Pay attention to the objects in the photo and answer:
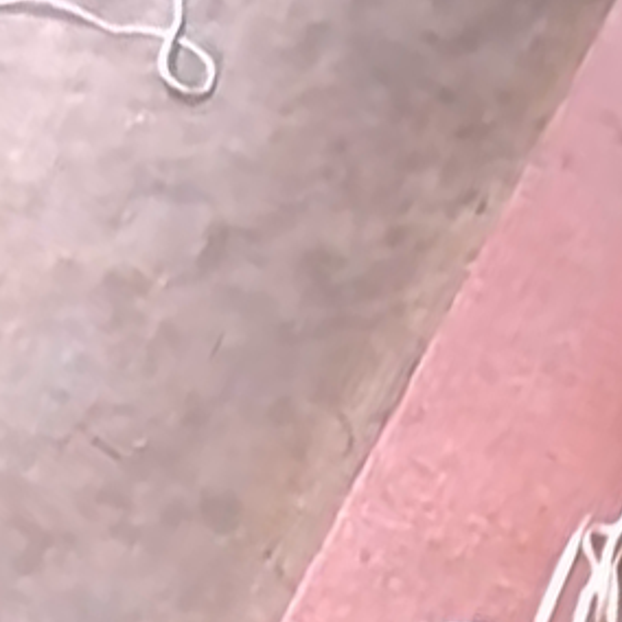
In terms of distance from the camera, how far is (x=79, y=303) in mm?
1266

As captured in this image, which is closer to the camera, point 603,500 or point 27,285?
point 603,500

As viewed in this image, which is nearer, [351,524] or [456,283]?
[351,524]

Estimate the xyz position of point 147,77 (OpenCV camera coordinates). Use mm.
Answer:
(-149, -213, 1476)

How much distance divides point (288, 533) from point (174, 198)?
36.3 centimetres

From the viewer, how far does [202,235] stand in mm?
1325

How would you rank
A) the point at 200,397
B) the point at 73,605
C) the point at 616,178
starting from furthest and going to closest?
1. the point at 616,178
2. the point at 200,397
3. the point at 73,605

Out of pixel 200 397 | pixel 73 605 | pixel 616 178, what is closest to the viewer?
pixel 73 605

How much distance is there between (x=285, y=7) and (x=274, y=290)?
1.179 feet

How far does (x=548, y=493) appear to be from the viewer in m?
1.11

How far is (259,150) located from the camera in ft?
4.62

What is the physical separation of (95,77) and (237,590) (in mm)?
590

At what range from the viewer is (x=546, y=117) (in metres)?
1.43

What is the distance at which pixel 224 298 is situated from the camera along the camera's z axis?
1276mm

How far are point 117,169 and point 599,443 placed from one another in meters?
0.50

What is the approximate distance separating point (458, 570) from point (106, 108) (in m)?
0.60

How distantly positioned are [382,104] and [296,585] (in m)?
0.53

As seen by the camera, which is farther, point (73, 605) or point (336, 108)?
point (336, 108)

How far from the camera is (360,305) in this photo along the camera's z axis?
127.2 centimetres

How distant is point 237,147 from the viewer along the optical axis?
1405mm

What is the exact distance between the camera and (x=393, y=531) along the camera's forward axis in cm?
107.9

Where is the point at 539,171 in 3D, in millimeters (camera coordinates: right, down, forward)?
(199, -121, 1351)

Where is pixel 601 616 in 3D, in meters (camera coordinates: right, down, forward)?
(0.199, 0.209, 1.042)
